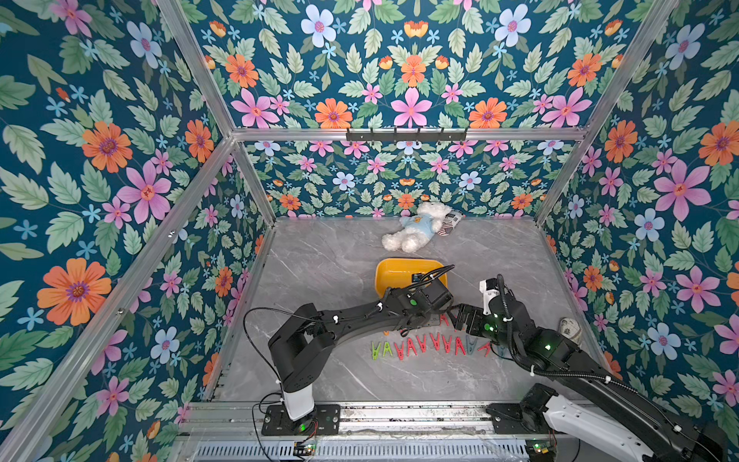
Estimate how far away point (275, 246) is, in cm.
114.4
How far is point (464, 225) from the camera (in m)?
1.208
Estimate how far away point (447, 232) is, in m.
1.143
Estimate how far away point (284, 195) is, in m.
1.166
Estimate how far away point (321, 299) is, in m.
1.000
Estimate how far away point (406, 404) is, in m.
0.782
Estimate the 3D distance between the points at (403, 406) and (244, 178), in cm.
95.5
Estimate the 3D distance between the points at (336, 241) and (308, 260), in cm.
13.5
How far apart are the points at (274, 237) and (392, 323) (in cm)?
81.0
